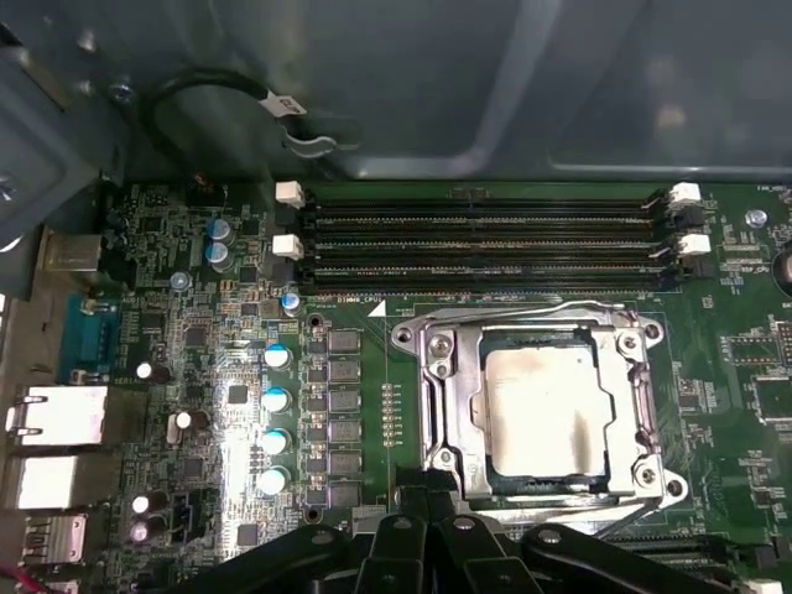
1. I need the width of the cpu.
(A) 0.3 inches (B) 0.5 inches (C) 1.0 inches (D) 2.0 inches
D
